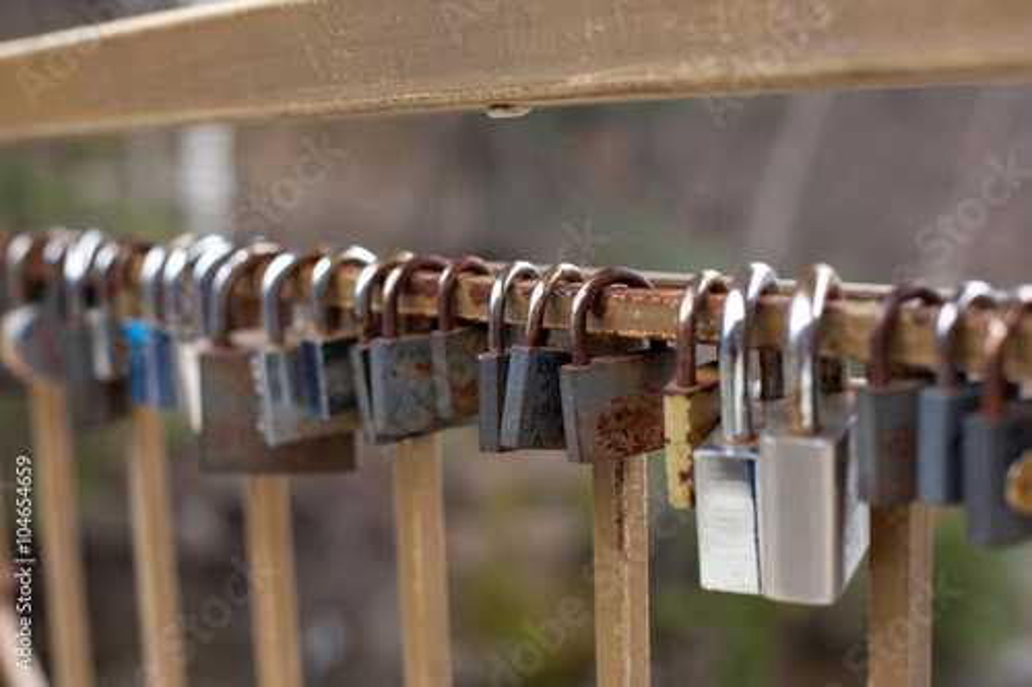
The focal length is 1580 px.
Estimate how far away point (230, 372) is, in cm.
54.8
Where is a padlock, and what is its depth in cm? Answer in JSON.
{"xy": [812, 467], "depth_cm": 39.3}
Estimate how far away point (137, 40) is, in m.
0.540
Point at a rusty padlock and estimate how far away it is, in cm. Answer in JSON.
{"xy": [690, 395], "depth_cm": 41.4}
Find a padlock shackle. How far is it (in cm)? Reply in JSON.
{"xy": [739, 349], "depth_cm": 40.7}
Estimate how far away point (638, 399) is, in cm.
44.8
